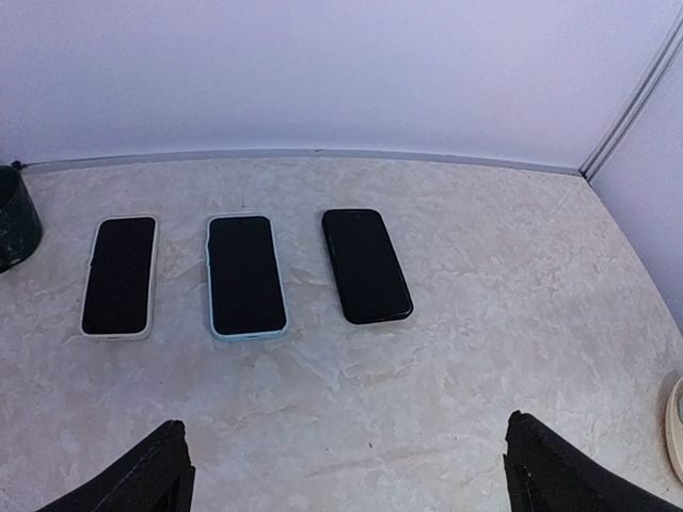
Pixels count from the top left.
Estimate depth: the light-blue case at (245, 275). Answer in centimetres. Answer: Roughly 37.5 cm.
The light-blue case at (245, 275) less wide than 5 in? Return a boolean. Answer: True
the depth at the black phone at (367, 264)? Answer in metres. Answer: Roughly 0.420 m.
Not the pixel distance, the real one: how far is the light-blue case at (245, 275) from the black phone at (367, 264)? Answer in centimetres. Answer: Roughly 13.4 cm.
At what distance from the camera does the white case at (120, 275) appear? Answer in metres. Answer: Roughly 0.343 m.
